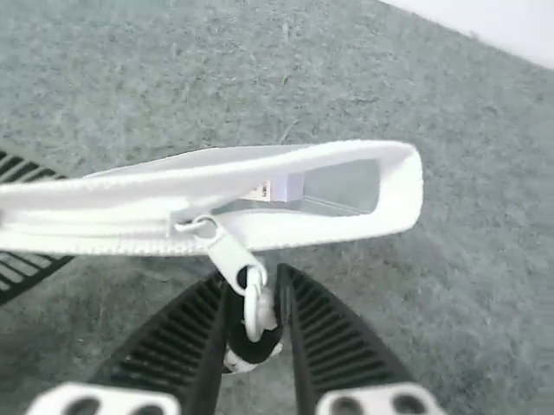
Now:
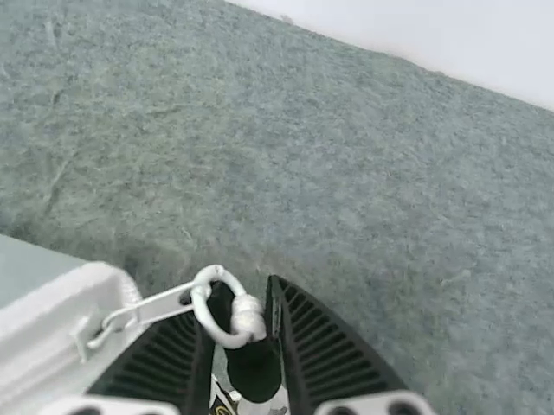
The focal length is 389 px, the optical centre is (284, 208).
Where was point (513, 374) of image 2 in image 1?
out of view
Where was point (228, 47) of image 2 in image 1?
[420, 55]
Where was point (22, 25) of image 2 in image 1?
[264, 25]
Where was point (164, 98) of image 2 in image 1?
[363, 90]
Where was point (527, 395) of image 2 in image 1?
out of view
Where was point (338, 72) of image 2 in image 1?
[517, 86]
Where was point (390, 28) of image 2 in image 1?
out of view
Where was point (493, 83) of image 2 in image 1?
out of view
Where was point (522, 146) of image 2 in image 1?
out of view
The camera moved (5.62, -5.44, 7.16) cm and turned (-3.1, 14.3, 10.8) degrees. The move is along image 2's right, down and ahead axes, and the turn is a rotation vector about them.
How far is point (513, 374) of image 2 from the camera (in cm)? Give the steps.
In image 1: out of view, so can't triangulate
Depth by eye ≈ 28.1 cm
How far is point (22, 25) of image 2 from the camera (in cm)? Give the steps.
In image 1: (264, 25)
Lens distortion: small
With the camera's turn undone = (264, 25) rotated by (3.1, -14.3, -10.8) degrees = (122, 4)
Shift in x = 122 - 22 = 100 px
Pixels from centre = 122 - 284 = -162 px
Depth = (focal length · move right - pixels from centre · move ahead) / shift = (389 · 5.62 - (-162) · 7.16) / 100 = (2186.18 - (-1159.92)) / 100 = 3346.1 / 100 = 33.5 cm
